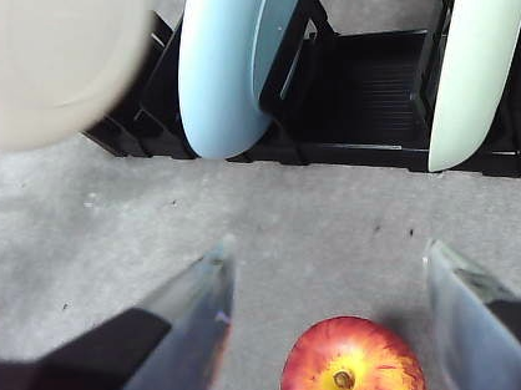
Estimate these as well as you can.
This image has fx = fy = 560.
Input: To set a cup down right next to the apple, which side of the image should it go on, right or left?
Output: Right
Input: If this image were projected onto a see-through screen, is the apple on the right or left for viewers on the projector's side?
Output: Right
